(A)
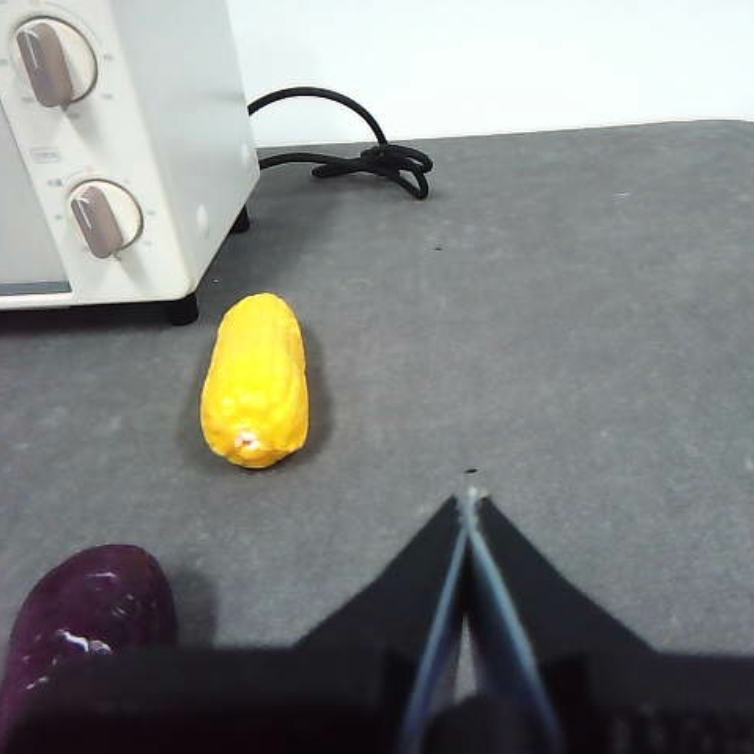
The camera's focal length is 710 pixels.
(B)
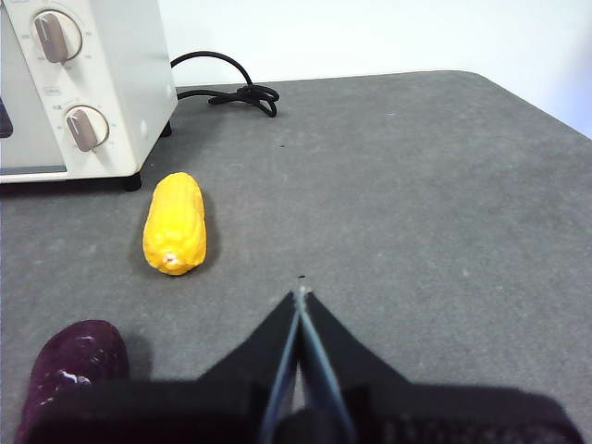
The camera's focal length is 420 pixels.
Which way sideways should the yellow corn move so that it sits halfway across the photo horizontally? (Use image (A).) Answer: Right.
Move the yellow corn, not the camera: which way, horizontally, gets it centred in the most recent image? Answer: Right.
